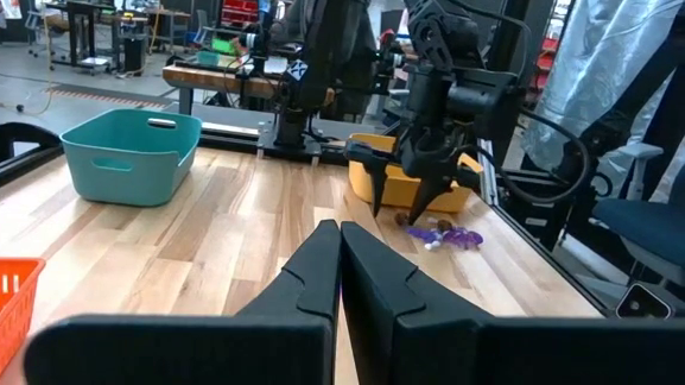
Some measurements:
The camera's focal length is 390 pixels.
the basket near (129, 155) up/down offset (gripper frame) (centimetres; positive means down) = 8.1
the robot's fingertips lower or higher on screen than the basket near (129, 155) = lower
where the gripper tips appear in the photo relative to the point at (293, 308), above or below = above
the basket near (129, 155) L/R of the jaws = left
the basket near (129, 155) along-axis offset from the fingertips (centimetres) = 34.5
